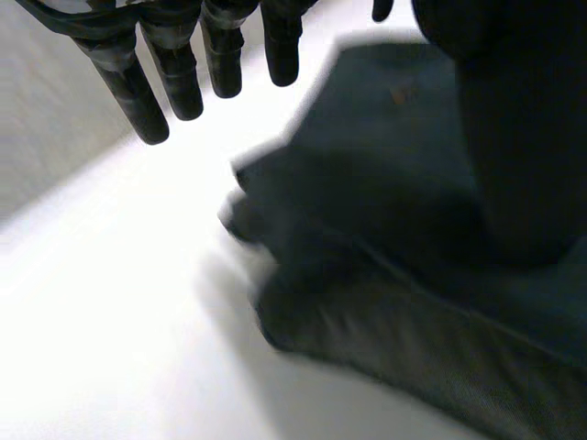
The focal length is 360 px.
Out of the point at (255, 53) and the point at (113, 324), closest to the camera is the point at (113, 324).
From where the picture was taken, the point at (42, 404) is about 30 centimeters away.
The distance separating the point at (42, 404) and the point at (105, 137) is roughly 46 centimeters.
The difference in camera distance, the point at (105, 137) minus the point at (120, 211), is 14 centimeters.
